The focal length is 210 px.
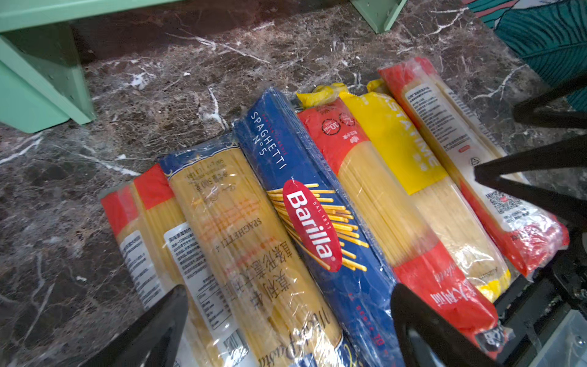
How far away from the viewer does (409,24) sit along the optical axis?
429 mm

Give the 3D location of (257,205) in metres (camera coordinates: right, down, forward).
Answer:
(-0.029, 0.026, 0.200)

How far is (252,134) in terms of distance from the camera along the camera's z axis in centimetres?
21.9

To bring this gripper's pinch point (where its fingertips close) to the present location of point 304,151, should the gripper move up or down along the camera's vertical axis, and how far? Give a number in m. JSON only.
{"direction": "up", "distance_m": 0.074}

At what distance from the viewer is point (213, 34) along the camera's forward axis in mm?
341

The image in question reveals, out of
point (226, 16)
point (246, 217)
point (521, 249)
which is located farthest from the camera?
point (226, 16)

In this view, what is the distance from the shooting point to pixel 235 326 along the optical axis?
7.00 inches

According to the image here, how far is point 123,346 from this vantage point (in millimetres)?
61

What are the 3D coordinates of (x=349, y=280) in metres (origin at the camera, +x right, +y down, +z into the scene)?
(0.050, 0.078, 0.167)

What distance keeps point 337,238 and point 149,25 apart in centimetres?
40.9

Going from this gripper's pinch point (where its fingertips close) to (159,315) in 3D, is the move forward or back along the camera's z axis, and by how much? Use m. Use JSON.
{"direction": "back", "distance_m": 0.020}

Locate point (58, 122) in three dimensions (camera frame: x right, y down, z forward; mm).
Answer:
(-271, -60, 243)

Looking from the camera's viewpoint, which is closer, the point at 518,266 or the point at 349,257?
the point at 349,257

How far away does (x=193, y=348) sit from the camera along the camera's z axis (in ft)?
0.55

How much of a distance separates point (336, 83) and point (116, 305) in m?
0.38

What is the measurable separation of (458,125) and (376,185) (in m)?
0.15

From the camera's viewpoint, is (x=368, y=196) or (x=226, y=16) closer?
(x=368, y=196)

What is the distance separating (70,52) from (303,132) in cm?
34.0

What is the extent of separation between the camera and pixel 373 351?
0.16 m

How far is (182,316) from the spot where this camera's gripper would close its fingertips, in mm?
46

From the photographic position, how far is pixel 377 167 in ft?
0.72

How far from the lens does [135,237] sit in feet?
0.64

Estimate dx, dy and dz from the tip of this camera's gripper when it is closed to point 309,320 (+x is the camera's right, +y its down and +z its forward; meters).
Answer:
(0.018, 0.054, 0.068)

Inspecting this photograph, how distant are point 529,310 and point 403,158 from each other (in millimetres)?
238

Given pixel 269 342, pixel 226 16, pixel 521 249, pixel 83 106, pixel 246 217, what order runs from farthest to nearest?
pixel 226 16 → pixel 83 106 → pixel 521 249 → pixel 246 217 → pixel 269 342

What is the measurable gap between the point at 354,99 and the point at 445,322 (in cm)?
26.1

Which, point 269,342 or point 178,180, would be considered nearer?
point 269,342
